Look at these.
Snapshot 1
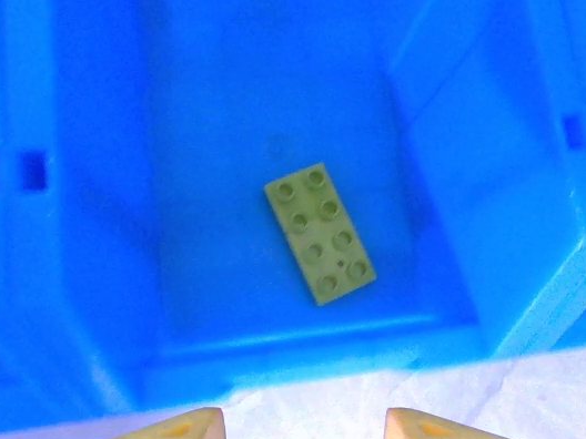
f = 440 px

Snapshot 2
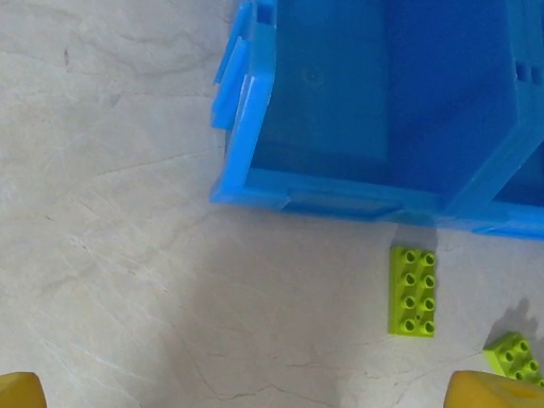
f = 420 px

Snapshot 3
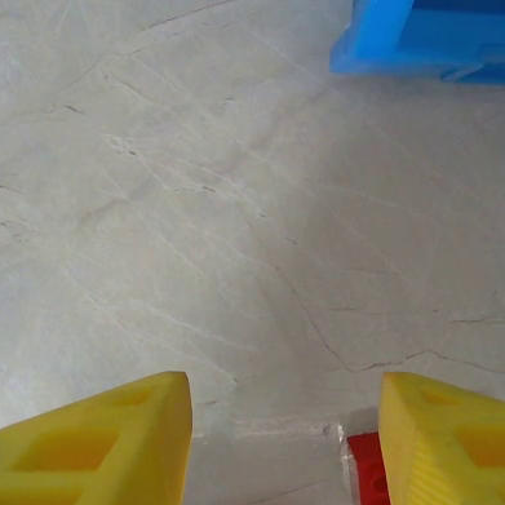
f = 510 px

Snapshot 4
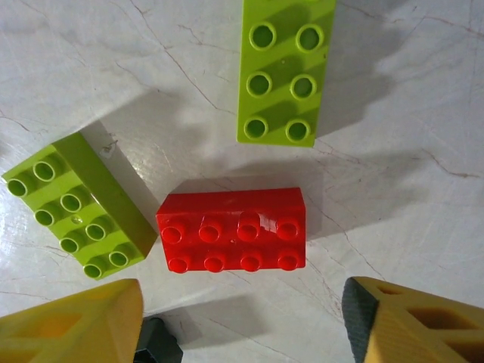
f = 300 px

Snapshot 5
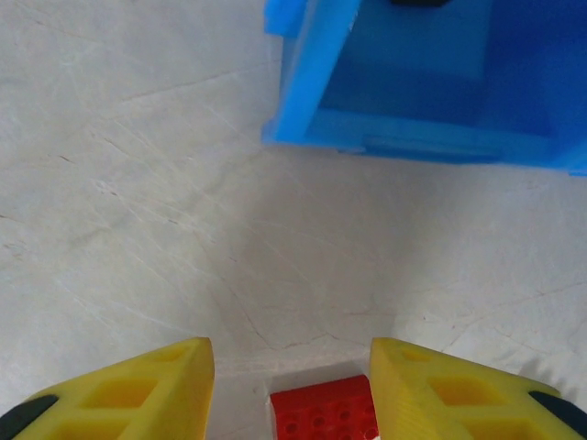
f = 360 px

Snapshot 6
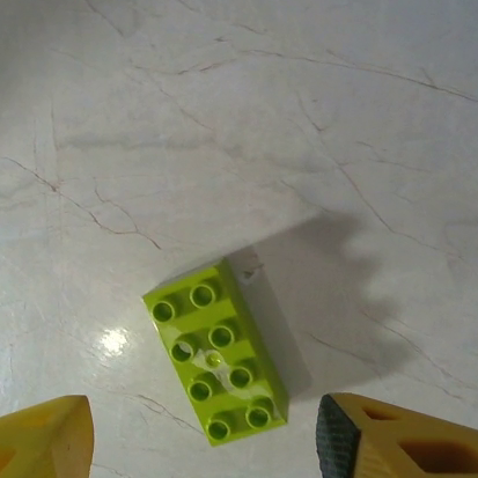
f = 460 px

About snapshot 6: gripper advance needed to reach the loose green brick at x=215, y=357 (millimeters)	63
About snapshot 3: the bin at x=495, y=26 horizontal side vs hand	right
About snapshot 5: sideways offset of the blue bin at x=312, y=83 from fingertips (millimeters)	7 to the right
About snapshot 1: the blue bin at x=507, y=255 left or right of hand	right
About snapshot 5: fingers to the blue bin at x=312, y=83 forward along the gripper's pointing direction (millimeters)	60
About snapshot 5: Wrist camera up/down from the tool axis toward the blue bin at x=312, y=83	up
